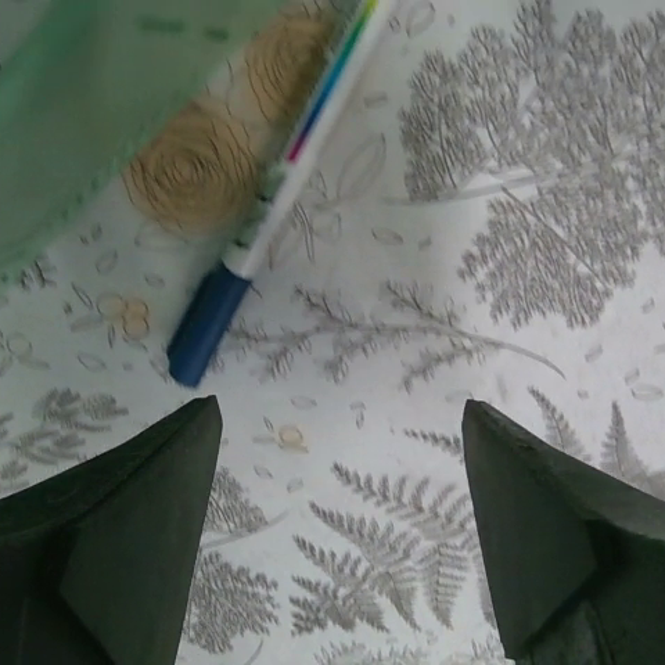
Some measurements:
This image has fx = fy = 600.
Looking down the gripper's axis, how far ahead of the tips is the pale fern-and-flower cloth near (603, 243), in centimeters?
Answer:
About 4.9 centimeters, forward only.
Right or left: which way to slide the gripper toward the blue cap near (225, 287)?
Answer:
Left!
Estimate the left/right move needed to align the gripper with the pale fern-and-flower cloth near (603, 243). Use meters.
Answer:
Roughly 0.076 meters to the right.
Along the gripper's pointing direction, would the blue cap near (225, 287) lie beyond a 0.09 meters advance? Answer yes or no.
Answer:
No.
